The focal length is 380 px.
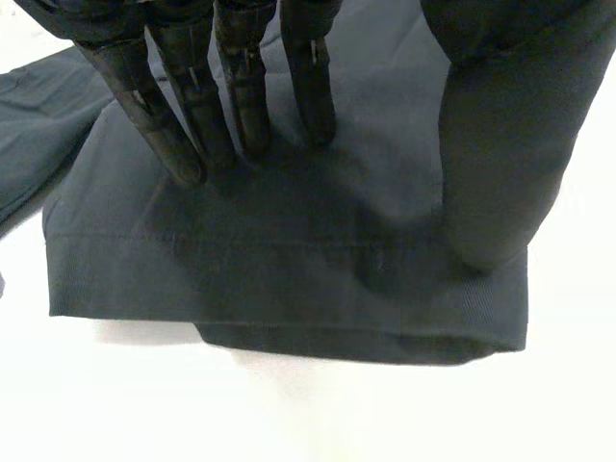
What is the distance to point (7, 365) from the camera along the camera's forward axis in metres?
0.27

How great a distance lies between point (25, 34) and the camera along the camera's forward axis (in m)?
0.59

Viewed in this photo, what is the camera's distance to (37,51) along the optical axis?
1.848ft

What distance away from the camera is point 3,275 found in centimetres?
31.0
